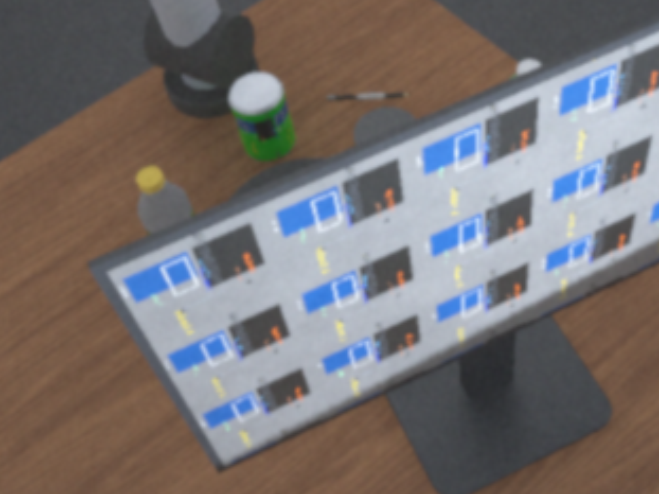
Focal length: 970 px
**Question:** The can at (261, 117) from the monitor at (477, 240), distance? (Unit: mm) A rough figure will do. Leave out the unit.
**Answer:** 524

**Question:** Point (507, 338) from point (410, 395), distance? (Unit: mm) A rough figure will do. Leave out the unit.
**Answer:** 159

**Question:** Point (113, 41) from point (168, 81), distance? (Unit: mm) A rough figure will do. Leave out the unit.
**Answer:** 1528

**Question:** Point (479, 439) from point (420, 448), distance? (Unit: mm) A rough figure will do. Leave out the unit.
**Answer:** 66

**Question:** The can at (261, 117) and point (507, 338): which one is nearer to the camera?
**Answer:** point (507, 338)

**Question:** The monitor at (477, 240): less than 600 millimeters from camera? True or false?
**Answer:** False

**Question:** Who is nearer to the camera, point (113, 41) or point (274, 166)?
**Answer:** point (274, 166)

